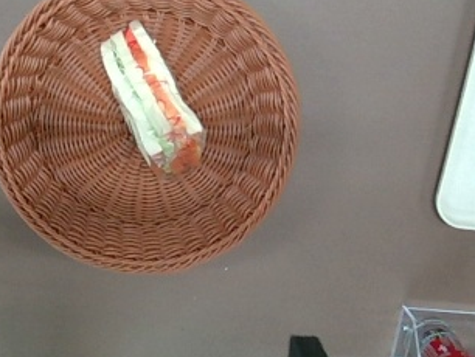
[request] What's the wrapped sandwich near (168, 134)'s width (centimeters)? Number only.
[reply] 5.0
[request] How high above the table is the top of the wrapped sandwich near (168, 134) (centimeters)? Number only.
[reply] 13.5
